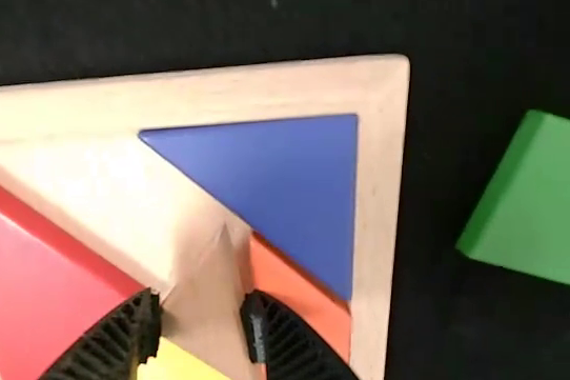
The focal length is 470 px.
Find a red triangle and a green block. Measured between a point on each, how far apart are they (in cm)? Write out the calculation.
Red triangle: pixel (13, 281), depth: about 13.0 cm
Green block: pixel (517, 208), depth: about 11.1 cm
Difference across the image: about 12.9 cm
Depth difference = 13.0 - 11.1 = 1.9 cm
Distance = sqrt(difference across the image^2 + depth difference^2) = sqrt(12.9^2 + 1.9^2) = 13.0 cm
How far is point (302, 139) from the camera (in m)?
0.111
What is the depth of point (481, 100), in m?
0.109
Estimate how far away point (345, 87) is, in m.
0.106
